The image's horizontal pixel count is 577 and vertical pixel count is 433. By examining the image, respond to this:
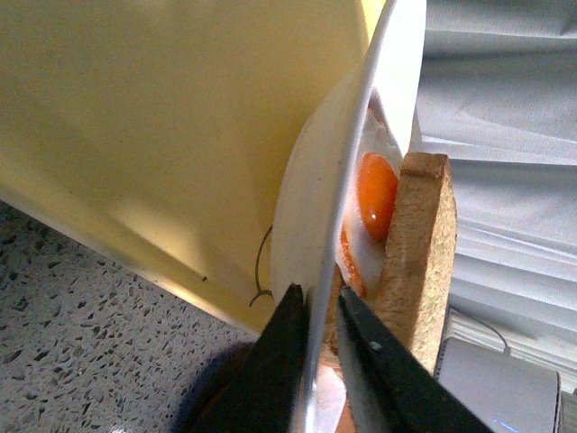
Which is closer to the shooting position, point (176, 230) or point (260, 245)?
point (176, 230)

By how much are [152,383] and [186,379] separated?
0.66 inches

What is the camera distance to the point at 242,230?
14.4cm

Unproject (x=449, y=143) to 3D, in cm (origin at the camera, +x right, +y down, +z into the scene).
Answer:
(18.3, -8.9, 40.8)

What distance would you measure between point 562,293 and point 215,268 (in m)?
0.734

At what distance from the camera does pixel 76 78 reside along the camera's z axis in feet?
0.272

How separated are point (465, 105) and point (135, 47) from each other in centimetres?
33.3

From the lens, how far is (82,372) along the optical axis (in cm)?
10.0

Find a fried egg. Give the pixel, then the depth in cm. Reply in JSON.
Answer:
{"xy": [376, 194], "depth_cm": 14.6}

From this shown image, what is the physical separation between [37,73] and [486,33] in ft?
1.049

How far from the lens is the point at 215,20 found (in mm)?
118

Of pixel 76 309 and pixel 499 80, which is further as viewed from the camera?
pixel 499 80

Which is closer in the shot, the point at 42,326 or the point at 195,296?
the point at 42,326

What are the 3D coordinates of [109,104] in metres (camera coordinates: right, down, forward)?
(-0.045, -0.030, 0.091)

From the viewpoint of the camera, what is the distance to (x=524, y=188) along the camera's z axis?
425mm

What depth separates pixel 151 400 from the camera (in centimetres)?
12.4

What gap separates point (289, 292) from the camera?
95 millimetres

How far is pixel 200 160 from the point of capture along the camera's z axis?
0.394ft
